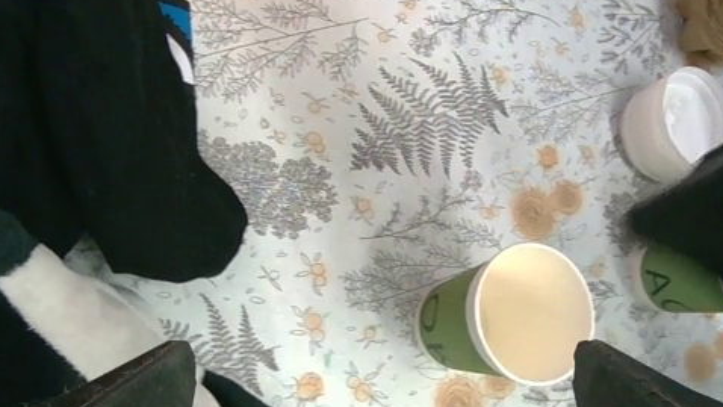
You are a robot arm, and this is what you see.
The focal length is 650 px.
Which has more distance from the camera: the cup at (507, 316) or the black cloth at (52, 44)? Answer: My answer is the cup.
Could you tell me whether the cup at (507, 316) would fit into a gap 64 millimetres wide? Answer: Nope.
